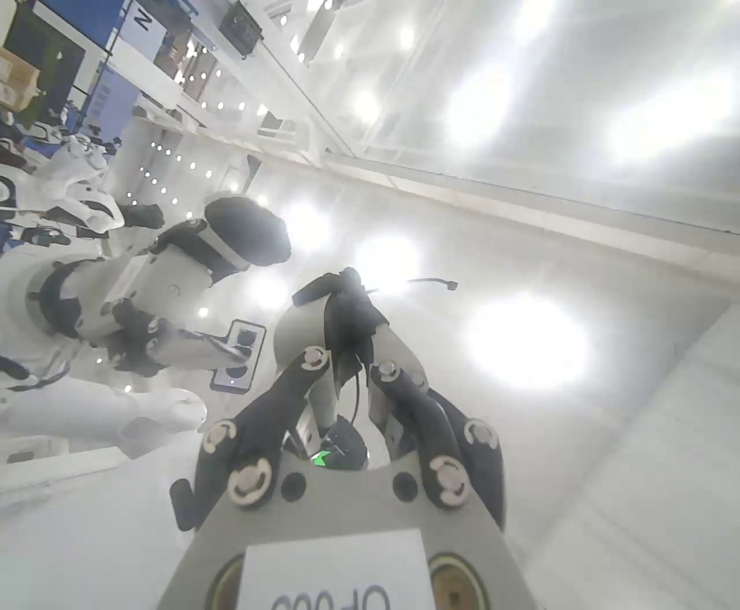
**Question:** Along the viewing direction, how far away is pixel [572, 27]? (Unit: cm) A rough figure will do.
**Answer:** 219cm.

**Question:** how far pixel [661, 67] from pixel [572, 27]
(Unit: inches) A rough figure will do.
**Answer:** 37in.

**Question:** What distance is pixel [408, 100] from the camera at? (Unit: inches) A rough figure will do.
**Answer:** 117in.

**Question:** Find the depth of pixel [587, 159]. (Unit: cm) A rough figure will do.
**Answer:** 179cm.

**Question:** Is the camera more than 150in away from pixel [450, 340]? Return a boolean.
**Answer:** False

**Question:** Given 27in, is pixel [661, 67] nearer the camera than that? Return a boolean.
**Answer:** False

